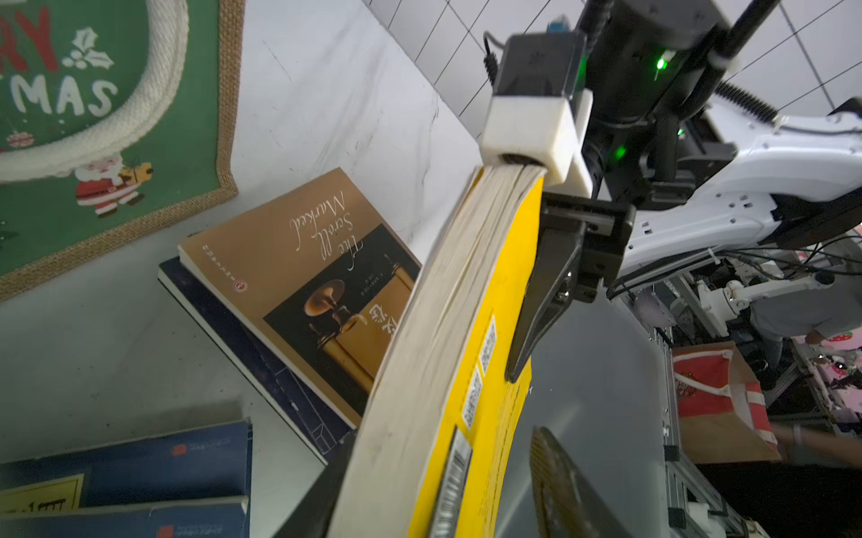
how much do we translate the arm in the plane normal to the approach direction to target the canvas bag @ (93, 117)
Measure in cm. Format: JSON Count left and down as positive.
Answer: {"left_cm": 19.5, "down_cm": -8.3}
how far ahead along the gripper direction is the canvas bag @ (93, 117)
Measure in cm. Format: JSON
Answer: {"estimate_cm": 12.3}
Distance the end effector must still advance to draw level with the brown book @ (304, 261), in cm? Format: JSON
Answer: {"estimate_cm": 15.1}
